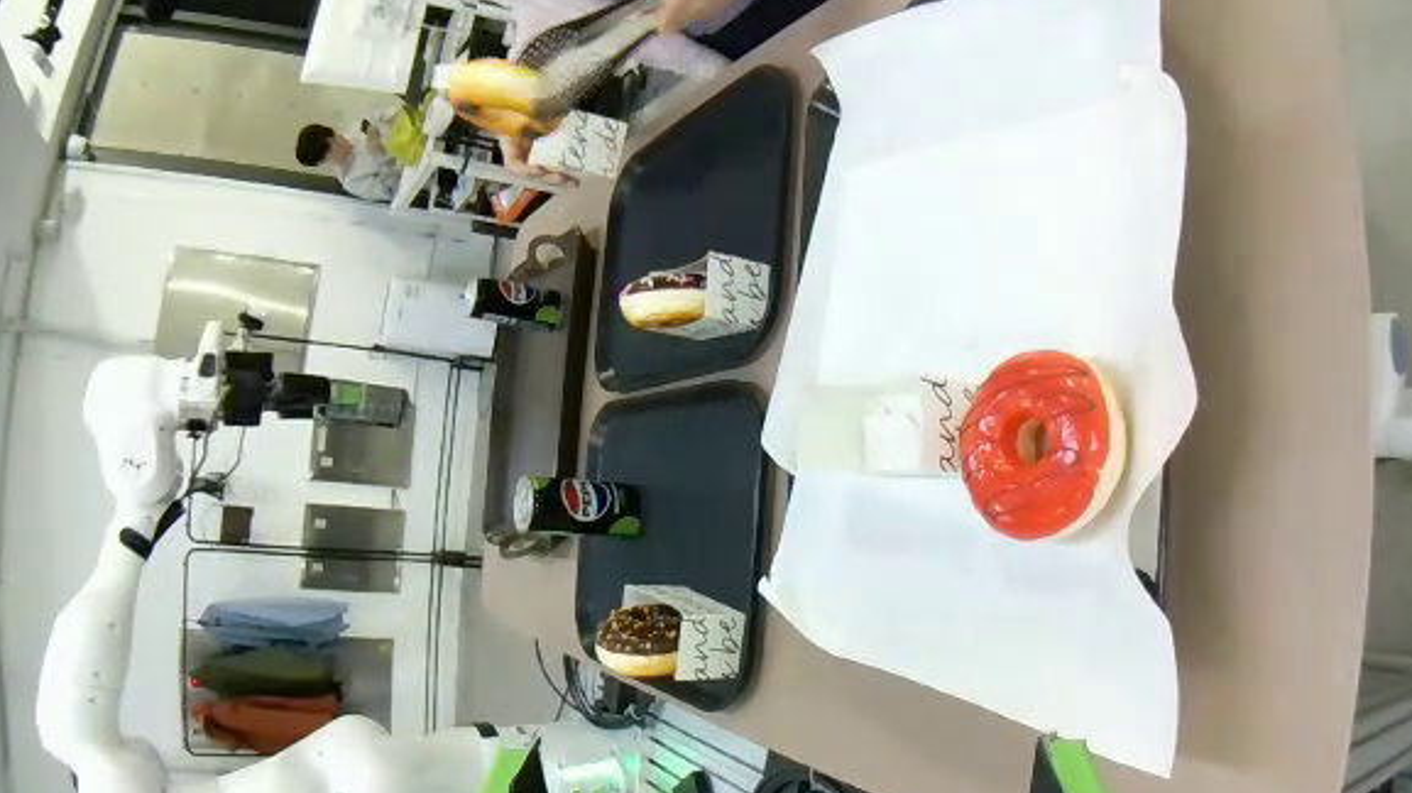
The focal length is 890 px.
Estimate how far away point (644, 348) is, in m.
0.859
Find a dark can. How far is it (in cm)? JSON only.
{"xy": [549, 502], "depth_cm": 77.8}
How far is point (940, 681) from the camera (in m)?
0.468
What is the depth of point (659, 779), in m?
1.076
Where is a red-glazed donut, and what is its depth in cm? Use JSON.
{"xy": [1043, 434], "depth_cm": 41.7}
